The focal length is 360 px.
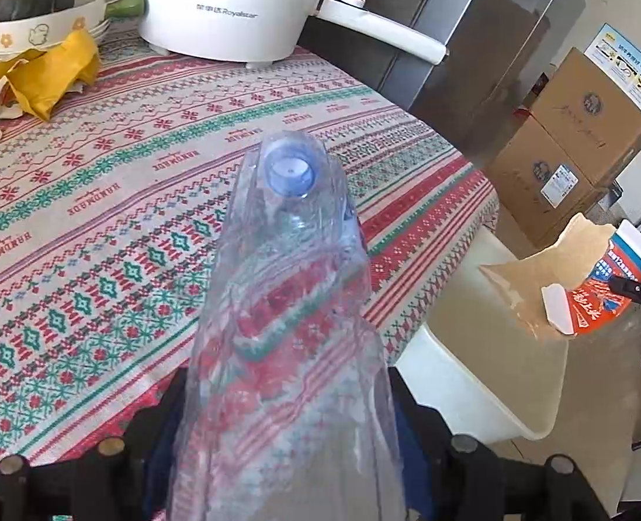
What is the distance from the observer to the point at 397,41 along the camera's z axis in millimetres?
432

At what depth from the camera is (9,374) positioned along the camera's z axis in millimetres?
123

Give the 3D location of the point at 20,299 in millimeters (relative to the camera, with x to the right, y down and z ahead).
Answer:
(-164, 19, 146)

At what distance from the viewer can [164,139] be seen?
26.0 centimetres

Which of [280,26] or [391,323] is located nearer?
[391,323]

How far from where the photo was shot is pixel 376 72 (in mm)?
585

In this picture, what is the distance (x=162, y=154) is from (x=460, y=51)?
52.9 centimetres

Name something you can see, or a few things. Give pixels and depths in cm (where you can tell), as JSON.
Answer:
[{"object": "dark squash", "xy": [34, 13]}, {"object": "clear plastic bottle", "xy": [286, 385]}, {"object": "yellow wrapper", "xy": [49, 72], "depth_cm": 21.5}]

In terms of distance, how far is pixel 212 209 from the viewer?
0.763ft

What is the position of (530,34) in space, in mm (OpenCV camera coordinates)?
(531, -561, 645)

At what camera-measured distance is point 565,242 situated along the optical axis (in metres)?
0.329

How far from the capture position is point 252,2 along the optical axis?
302mm

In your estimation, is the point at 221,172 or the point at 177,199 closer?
the point at 177,199

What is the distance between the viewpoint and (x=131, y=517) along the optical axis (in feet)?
0.177

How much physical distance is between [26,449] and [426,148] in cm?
45.5

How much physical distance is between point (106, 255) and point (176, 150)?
111 mm

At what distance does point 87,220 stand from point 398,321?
0.213m

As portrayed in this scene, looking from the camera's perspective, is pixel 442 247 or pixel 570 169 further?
pixel 570 169
